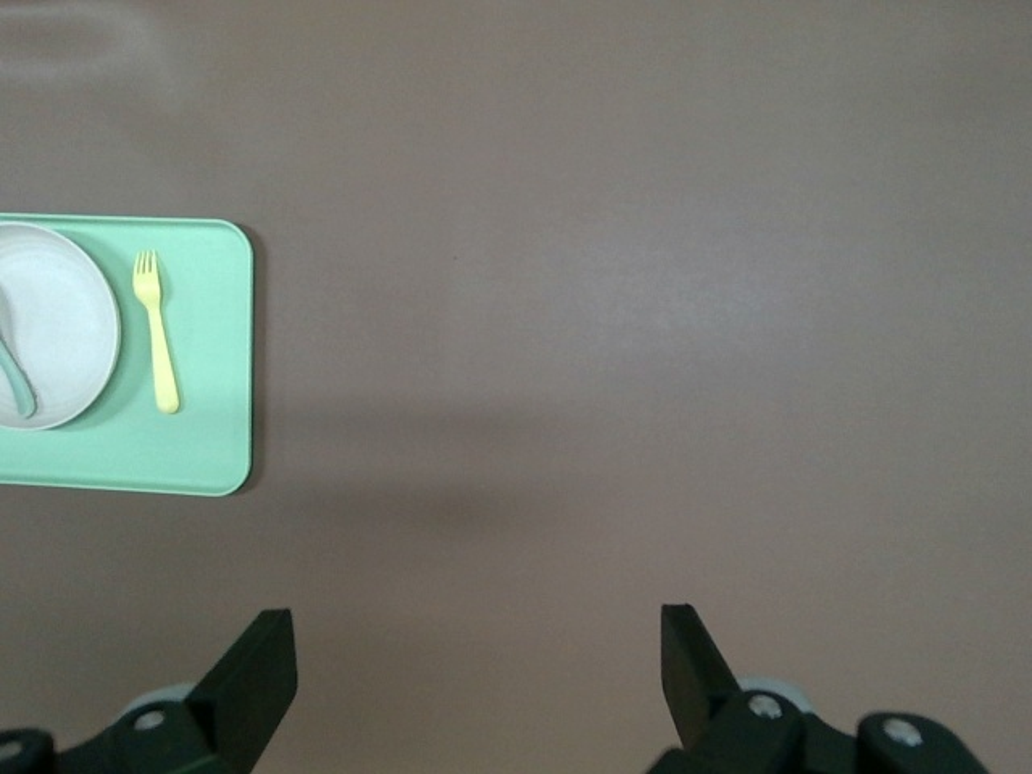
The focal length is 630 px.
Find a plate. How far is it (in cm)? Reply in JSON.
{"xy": [58, 310], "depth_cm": 60.6}
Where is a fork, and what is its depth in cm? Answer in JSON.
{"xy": [145, 270], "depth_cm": 59.6}
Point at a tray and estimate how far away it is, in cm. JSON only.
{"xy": [120, 444], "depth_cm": 61.0}
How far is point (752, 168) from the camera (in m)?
0.55
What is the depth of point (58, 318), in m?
0.61
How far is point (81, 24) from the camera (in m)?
0.59
